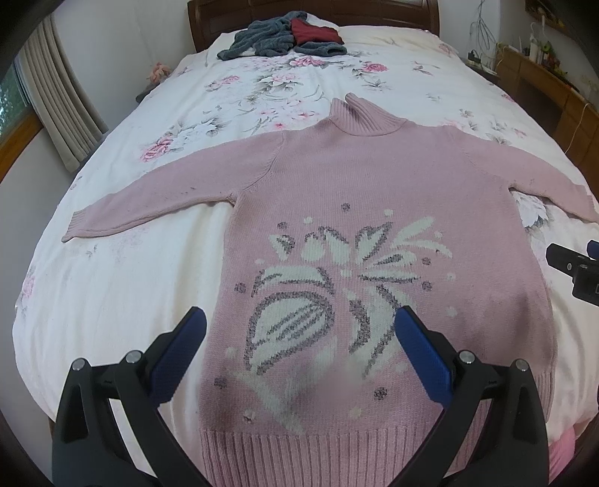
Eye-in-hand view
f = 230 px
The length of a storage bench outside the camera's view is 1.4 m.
Question: How far off is the pink knitted turtleneck sweater at 374,195 from whoever took this picture?
Answer: 11.6 inches

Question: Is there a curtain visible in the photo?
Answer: Yes, a curtain is visible.

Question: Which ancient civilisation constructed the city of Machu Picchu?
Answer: Machu Picchu was constructed by the Inca civilisation.

Question: Which is closer to the camera if you compare the bed at 112,299 and the spot at 223,341?
Answer: the spot at 223,341

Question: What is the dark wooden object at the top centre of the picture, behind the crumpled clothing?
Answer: It is the headboard of the bed.

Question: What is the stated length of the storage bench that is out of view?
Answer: 1.4 m

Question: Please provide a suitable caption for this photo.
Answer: A pink turtleneck sweater lies spread out on a floral bedspread before a two-jawed gripper.

